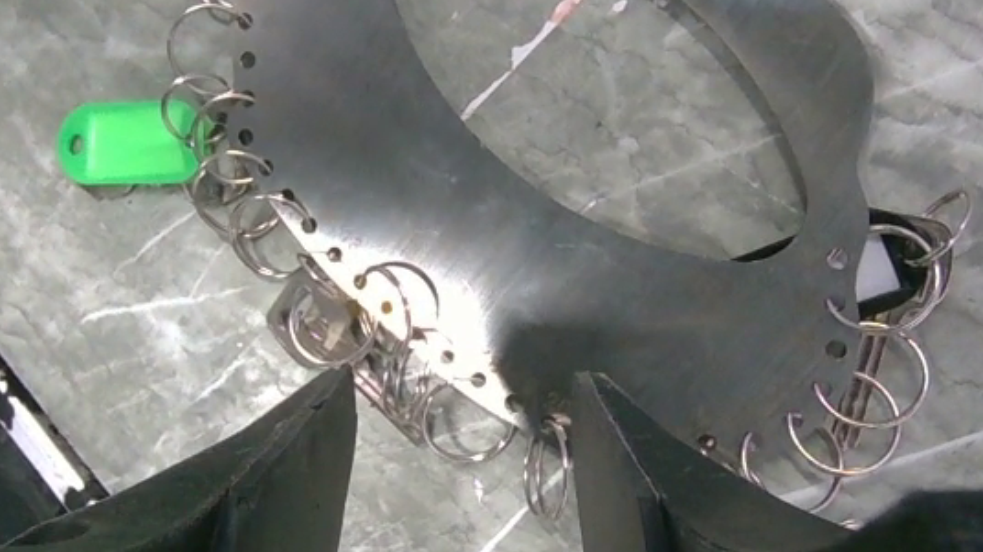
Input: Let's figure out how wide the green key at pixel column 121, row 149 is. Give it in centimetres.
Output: 2.3 centimetres
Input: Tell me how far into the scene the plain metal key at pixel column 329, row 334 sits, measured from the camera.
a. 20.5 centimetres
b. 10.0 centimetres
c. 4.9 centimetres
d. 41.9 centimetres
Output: a
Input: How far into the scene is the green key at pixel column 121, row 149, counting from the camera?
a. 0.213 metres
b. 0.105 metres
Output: a
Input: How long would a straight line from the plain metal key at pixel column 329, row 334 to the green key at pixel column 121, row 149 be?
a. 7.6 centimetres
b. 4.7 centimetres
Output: a
